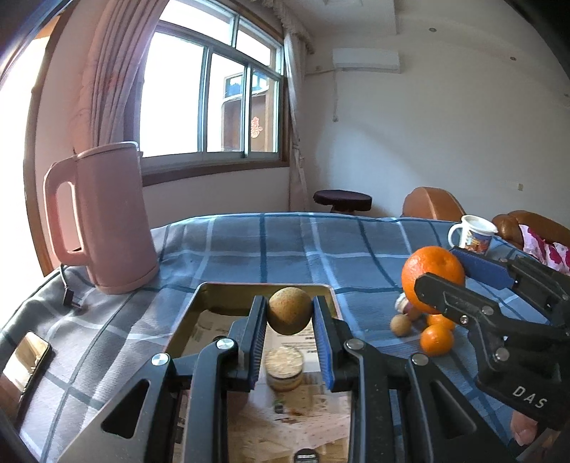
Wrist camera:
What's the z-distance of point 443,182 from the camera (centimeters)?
198.5 cm.
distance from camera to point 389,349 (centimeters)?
19.7 cm.
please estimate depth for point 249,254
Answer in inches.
15.2 in.
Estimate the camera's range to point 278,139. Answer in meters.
2.224 m.
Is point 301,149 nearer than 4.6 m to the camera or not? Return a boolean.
True
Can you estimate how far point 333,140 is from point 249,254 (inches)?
97.1 in.
